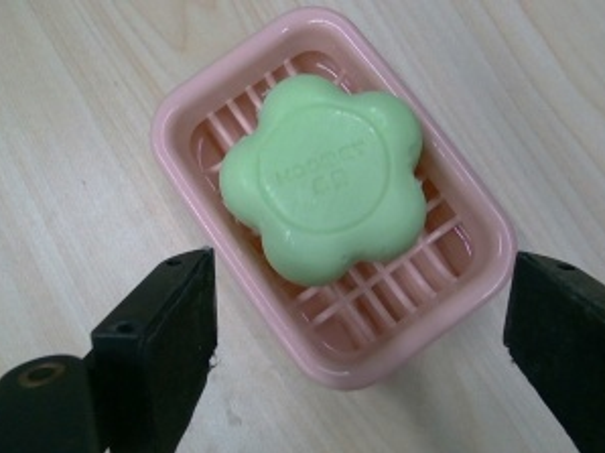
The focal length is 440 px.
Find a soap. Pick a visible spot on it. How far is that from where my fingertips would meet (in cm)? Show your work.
Where the fingertips would meet: pixel (352, 269), depth ≈ 11.2 cm
Soap: pixel (325, 187), depth ≈ 12.7 cm
Ahead = object depth - fingertip depth = 12.7 - 11.2 = 1.5 cm
Right of the fingertips ≈ -0.7 cm
Down from the fingertips ≈ -2.2 cm
Distance = √(ahead² + right² + down²) = √(1.5² + (-0.7)² + (-2.2)²) = 2.8 cm
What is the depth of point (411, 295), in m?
0.160
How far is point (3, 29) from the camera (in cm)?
19.9
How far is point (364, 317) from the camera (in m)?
0.158
